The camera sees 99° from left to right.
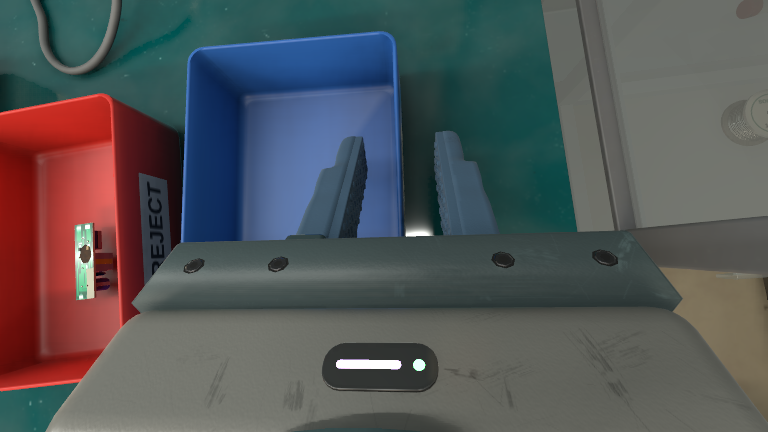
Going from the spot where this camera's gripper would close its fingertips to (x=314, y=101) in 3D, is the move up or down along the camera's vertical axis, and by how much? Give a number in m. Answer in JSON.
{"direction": "up", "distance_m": 0.041}

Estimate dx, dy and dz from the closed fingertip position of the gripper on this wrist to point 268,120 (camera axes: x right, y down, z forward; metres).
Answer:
(-0.081, -0.029, 0.047)

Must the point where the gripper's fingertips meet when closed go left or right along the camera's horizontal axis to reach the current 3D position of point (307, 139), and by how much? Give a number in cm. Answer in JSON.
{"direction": "left", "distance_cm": 5.6}

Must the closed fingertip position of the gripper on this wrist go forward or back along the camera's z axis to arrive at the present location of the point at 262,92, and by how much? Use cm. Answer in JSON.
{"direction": "forward", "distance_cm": 4.6}

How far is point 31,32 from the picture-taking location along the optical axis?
234 millimetres

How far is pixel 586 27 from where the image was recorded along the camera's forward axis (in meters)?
0.349

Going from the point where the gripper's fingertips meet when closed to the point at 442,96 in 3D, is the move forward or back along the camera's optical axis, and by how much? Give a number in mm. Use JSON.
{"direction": "forward", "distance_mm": 40}

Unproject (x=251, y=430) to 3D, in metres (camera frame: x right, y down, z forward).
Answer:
(-0.020, 0.032, 0.048)

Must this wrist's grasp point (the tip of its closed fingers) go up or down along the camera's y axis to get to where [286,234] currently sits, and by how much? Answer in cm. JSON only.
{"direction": "down", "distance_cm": 4.3}

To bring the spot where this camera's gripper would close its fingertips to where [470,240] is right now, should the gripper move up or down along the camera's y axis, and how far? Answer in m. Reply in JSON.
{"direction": "down", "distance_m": 0.037}

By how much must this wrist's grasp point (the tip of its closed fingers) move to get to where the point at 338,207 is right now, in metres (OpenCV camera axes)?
(-0.024, 0.028, -0.048)

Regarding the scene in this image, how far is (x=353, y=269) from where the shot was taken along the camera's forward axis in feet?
0.237

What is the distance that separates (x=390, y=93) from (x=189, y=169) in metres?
0.120

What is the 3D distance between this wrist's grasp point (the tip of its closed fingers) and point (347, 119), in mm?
59

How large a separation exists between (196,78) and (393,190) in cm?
11.9

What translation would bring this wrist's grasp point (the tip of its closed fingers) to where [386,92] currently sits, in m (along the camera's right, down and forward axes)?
(-0.006, -0.045, 0.042)

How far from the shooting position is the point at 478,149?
0.640 ft

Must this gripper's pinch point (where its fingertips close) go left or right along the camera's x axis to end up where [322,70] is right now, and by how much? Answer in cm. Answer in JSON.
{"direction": "left", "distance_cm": 4.3}

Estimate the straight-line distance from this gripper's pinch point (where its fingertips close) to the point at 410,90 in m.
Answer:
0.064

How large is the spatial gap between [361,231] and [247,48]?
0.112m
